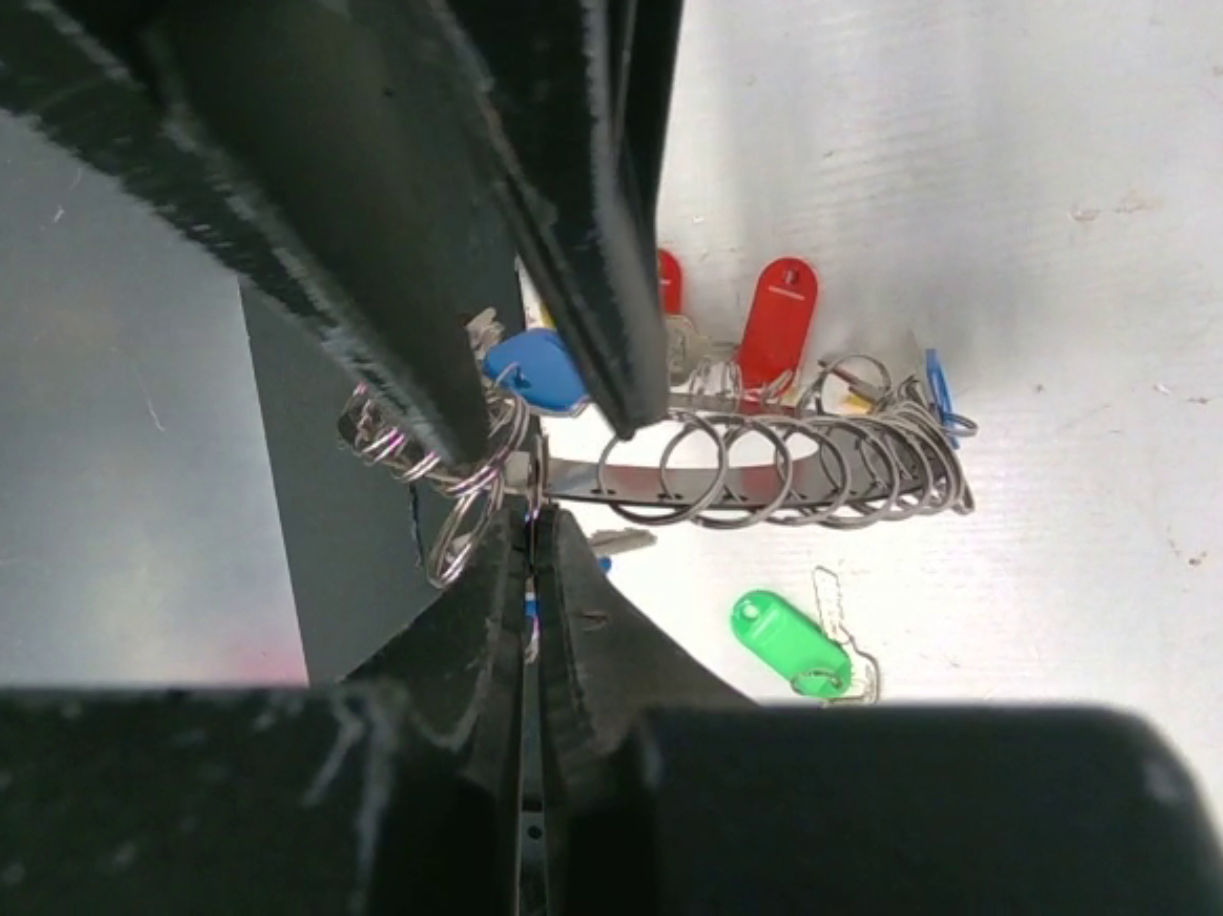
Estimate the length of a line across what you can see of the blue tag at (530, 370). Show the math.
True span ≈ 1.7 cm
Endpoints: (513, 335), (552, 414)
Span in the image = sqrt((552 - 513)^2 + (414 - 335)^2) = 88 px
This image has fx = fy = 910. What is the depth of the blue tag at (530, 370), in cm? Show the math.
Distance = focal length * true span / span in the image = 910 * 1.7 / 88 = 17.6 cm
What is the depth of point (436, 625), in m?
0.10
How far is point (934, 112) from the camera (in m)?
0.29
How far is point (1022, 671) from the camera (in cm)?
30.9
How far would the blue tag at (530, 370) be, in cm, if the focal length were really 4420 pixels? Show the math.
Distance = focal length * true span / span in the image = 4420 * 1.7 / 88 = 85.4 cm
